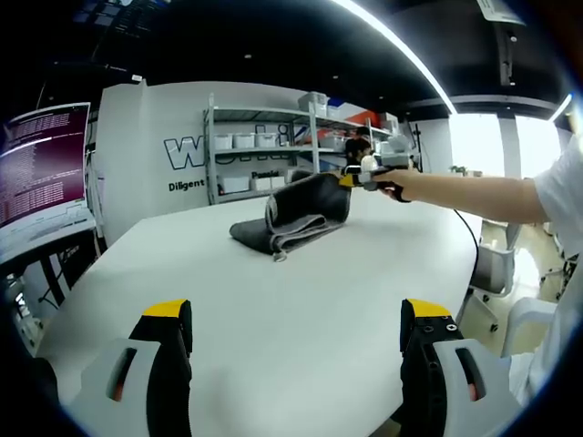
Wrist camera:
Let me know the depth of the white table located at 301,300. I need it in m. 0.201 m
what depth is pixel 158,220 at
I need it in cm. 78.2 cm
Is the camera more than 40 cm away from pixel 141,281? Nope
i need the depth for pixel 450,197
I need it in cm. 26.1 cm
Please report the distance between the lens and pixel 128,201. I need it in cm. 186.7 cm
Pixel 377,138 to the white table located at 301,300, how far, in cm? 559.5 cm
